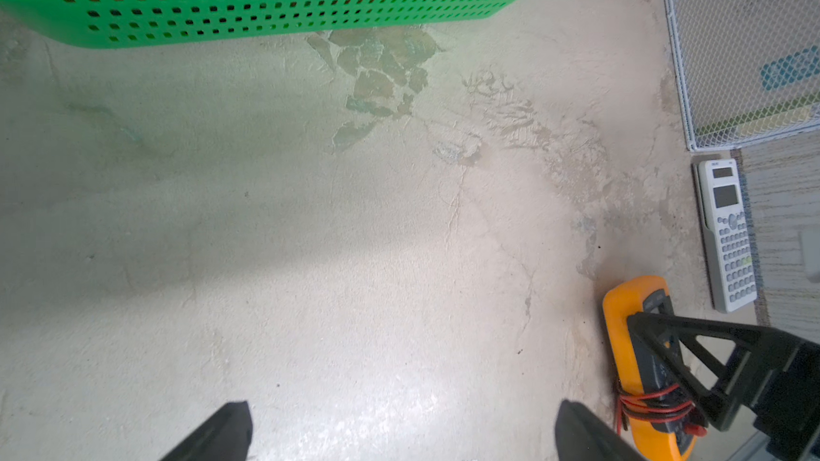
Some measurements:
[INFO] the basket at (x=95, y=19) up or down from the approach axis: up
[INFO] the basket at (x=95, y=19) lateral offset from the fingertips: left 13 cm
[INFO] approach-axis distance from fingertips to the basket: 9 cm
